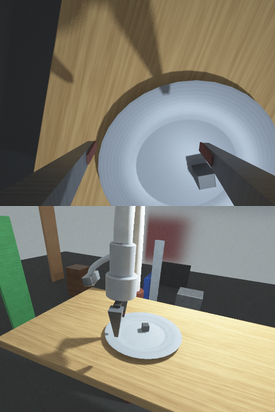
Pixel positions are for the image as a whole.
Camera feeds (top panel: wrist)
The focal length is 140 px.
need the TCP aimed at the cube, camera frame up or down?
To point straight at the cube, the robot's hand shifts in its camera picture down.

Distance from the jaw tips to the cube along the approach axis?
Along where the gripper points, the separation between its tips and the cube is 4.0 centimeters.

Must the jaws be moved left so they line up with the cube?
no

